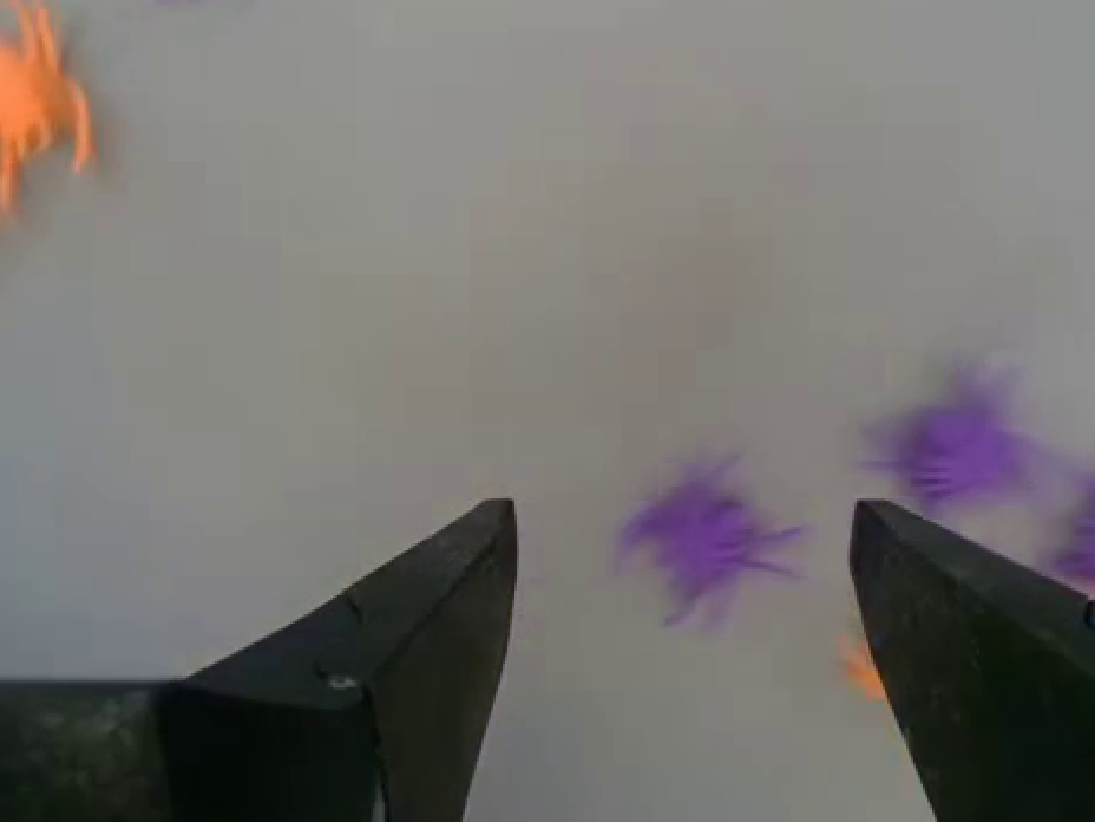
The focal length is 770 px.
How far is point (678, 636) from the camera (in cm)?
15.5
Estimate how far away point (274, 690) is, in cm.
5.7
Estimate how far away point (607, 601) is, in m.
0.15
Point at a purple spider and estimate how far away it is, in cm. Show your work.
Position in the image: (956, 454)
Edge pixels: (870, 467), (1007, 423)
Size in pixels = √((1007 − 870)² + (467 − 423)²) = 144 px
True size ≈ 2.7 cm
Depth = focal length × true size / size in pixels = 770 × 2.7 / 144 = 14.4 cm
